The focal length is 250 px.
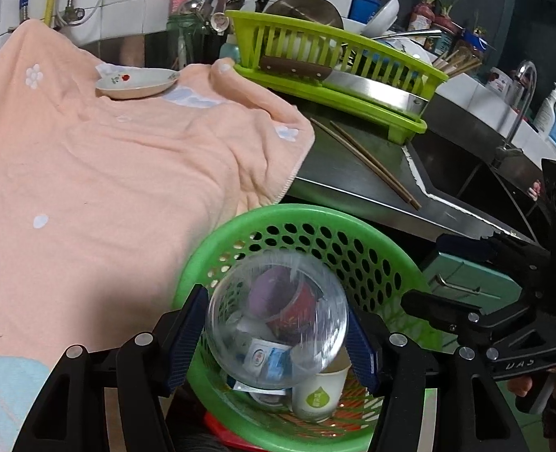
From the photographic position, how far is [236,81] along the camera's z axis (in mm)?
381

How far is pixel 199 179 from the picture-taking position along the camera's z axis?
24.3 cm

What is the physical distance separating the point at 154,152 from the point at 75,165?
0.103 meters

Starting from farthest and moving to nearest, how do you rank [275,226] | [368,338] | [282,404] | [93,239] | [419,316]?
[275,226] > [282,404] > [93,239] > [419,316] > [368,338]

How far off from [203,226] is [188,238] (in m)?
0.024

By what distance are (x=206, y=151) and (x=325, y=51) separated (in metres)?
0.285

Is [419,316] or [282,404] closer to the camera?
[419,316]

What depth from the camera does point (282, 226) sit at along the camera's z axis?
0.305m

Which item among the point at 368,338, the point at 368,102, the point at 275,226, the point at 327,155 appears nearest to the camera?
the point at 368,338

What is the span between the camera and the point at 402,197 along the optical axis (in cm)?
31.1

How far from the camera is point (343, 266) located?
1.122 ft

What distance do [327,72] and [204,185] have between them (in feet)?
0.949

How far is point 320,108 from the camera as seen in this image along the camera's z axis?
0.481 metres

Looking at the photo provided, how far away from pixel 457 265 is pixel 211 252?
37.8 centimetres

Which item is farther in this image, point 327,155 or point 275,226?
point 327,155

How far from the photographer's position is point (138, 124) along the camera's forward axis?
29.7 centimetres

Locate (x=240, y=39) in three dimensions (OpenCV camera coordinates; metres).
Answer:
(-0.065, -0.340, 0.365)

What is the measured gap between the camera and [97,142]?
0.253 m

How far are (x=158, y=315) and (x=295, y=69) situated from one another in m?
0.404

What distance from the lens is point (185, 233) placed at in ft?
0.669

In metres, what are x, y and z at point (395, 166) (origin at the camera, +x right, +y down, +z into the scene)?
(0.194, -0.097, 0.376)

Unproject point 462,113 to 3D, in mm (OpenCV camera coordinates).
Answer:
(581, -349, 577)

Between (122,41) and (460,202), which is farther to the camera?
(122,41)
